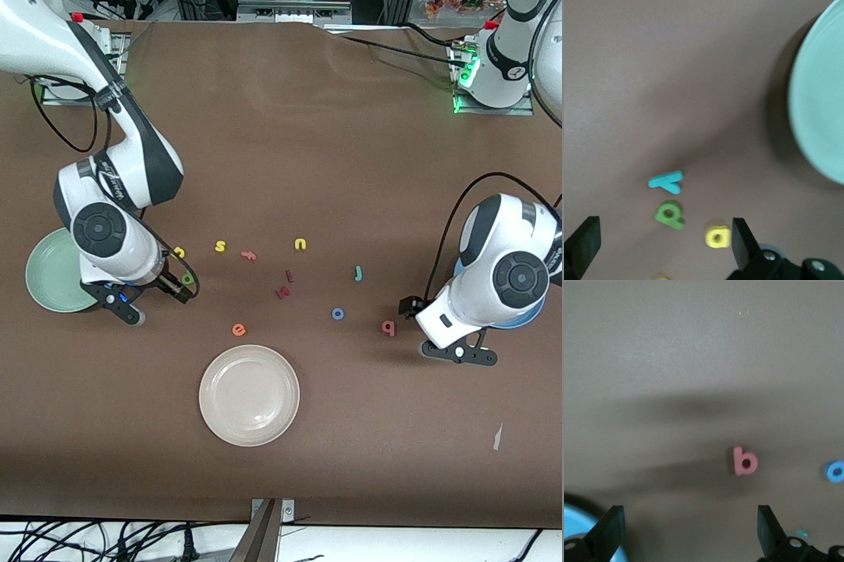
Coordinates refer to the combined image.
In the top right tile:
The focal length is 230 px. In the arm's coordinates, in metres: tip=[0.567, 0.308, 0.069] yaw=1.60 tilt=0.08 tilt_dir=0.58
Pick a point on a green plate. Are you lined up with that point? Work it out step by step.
Green plate: at (836, 98)
Where the gripper would land: (669, 184)
Gap right in the picture ≈ 0.174 m
Gap up in the picture ≈ 0.087 m
Picture right, in the arm's axes = (cos(yaw), sin(yaw)) = (cos(1.60), sin(1.60)) = (-0.029, 1.000)
Picture up, in the arm's axes = (-sin(yaw), cos(yaw)) = (-1.000, -0.029)
Move = gap right × picture right + gap up × picture up = 0.174 × (-0.029, 1.000) + 0.087 × (-1.000, -0.029) = (-0.092, 0.171) m
Target = tip + move = (0.567, 0.308) + (-0.092, 0.171) = (0.475, 0.479) m
Length of the move = √((-0.092)² + 0.171²) = 0.194 m
Lined up (within 0.02 m)? 0.194 ≥ 0.02, so no
